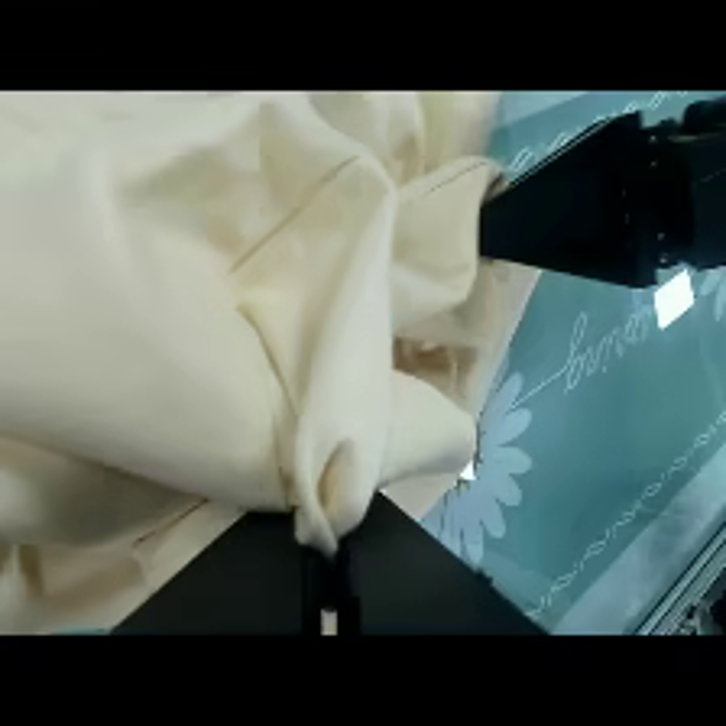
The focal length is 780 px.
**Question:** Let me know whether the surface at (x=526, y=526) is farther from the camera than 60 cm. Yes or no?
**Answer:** No.

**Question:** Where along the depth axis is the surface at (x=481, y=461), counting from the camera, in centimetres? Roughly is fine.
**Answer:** About 38 cm from the camera.

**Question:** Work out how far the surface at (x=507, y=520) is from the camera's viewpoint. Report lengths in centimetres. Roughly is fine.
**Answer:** Its depth is about 39 cm.

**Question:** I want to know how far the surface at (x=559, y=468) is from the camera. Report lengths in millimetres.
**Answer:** Around 418 mm.

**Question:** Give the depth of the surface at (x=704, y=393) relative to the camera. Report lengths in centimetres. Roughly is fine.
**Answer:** The camera is 52 cm from the surface at (x=704, y=393).

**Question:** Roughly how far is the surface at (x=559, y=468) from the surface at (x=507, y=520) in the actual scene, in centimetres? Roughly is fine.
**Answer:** It comes to 5 cm.

